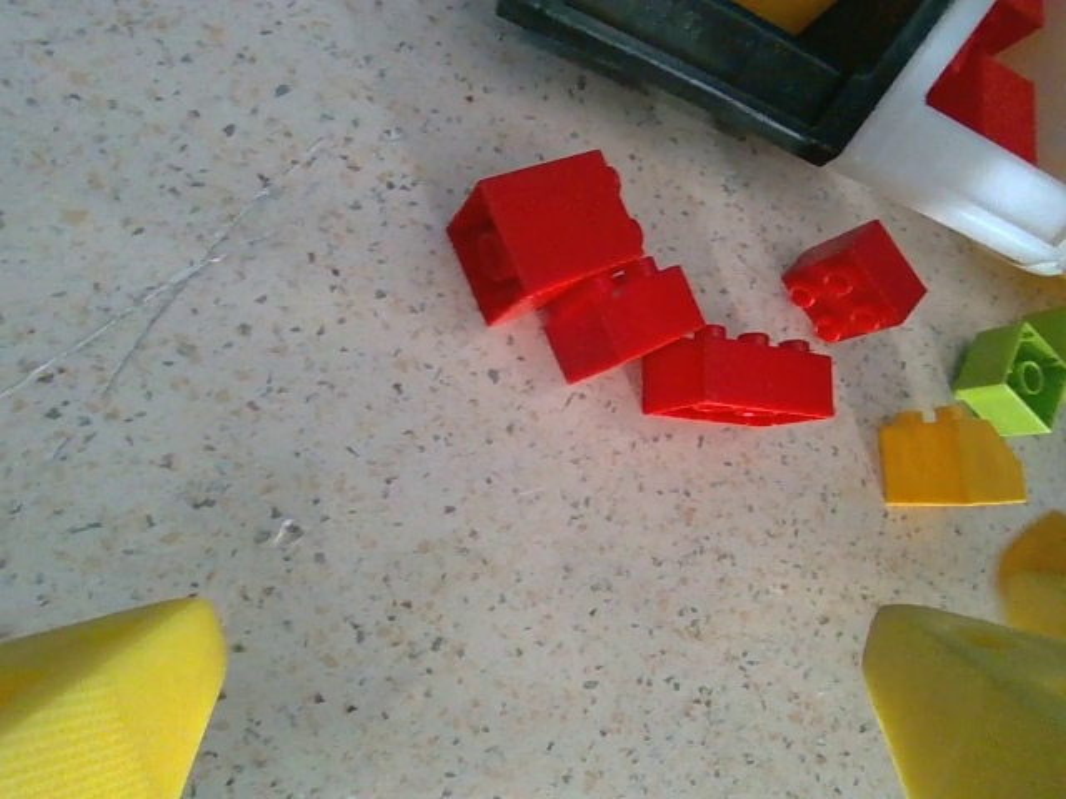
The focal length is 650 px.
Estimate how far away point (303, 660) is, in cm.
15.7
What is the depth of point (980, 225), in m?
0.234
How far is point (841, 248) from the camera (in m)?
0.212
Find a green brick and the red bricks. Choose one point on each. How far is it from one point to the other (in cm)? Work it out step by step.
Green brick: at (1013, 375), depth ≈ 24.8 cm
Red bricks: at (618, 317), depth ≈ 17.0 cm
Gap across the image ≈ 16.4 cm
Depth gap = 24.8 - 17.0 = 7.8 cm
Distance = √(gap across the image² + depth gap²) = √(16.4² + 7.8²) = 18.2 cm
